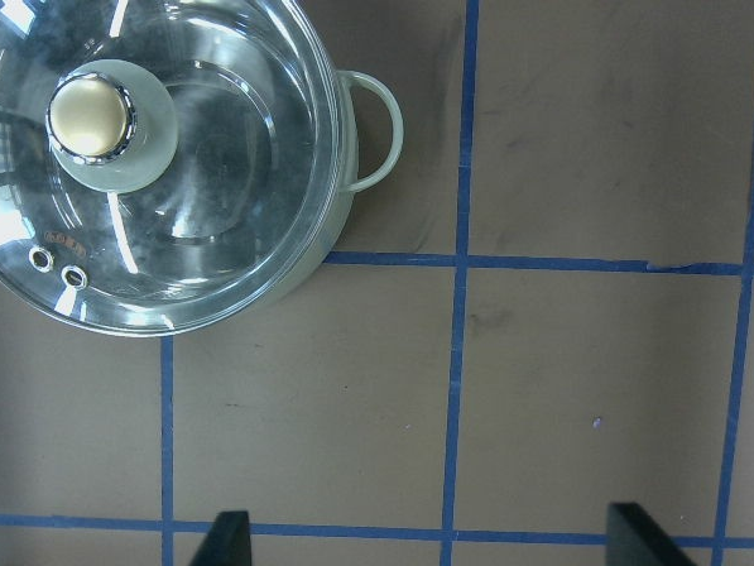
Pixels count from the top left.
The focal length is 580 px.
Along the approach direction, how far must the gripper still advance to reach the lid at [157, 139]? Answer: About 15.4 centimeters
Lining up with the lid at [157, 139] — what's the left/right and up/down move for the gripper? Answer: Left by 12.8 centimeters, then up by 12.9 centimeters
